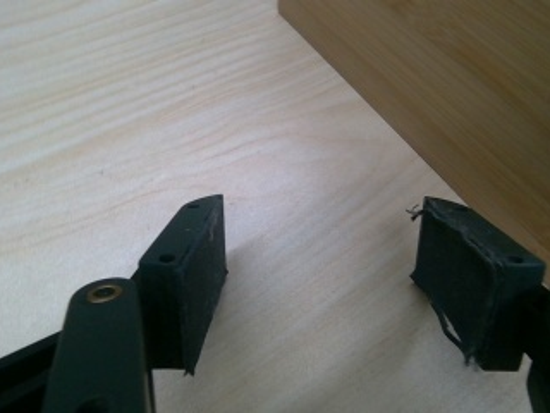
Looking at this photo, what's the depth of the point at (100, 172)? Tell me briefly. Relative to the camera, the point at (100, 172) sits at a depth of 124 mm.
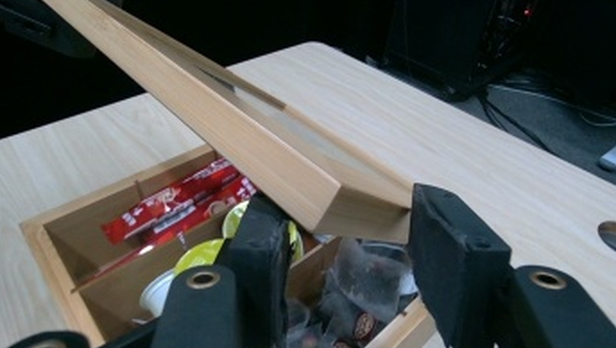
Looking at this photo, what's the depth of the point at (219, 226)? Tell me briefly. Relative to the camera, the point at (219, 226) sits at a depth of 282 mm.
